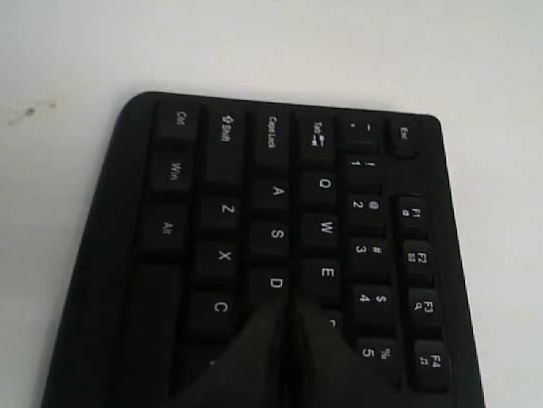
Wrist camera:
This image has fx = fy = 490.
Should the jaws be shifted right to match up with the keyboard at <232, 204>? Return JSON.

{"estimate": false}

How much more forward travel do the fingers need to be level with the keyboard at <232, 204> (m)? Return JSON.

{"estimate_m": 0.077}

